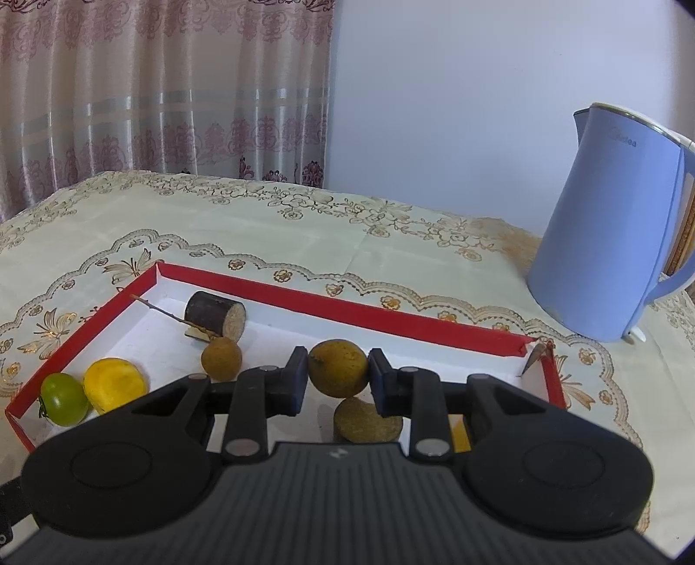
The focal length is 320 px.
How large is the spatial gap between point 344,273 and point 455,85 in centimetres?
87.0

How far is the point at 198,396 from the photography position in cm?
7.6

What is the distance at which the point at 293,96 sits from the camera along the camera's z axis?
1056 mm

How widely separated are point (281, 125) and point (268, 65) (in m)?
0.239

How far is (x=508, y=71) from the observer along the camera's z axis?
2.361 ft

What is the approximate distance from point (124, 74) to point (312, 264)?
2.644ft

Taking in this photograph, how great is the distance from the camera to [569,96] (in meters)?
0.640

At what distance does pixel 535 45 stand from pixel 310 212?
2.774ft

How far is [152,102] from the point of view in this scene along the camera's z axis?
0.732 metres

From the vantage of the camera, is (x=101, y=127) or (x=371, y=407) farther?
(x=101, y=127)

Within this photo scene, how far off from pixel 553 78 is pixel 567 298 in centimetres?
79.2

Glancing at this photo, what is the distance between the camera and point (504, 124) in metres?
0.817

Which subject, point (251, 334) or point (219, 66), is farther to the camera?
point (219, 66)

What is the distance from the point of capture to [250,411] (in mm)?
70

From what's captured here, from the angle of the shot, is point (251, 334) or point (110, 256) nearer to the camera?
point (251, 334)

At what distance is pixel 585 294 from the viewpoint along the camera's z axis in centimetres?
25.4

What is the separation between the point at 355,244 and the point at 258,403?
310 mm

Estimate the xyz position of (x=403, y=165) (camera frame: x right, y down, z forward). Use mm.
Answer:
(226, -389, 1074)

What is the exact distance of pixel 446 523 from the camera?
1.44 inches

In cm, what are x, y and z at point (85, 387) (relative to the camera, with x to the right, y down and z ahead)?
(-15.5, 6.8, 14.4)

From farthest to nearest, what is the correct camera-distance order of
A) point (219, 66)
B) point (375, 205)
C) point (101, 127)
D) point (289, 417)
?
point (219, 66) → point (101, 127) → point (375, 205) → point (289, 417)

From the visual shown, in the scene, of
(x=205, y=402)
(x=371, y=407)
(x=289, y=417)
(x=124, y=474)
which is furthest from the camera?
(x=289, y=417)

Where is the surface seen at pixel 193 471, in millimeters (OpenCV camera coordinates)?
(-26, 35, 46)
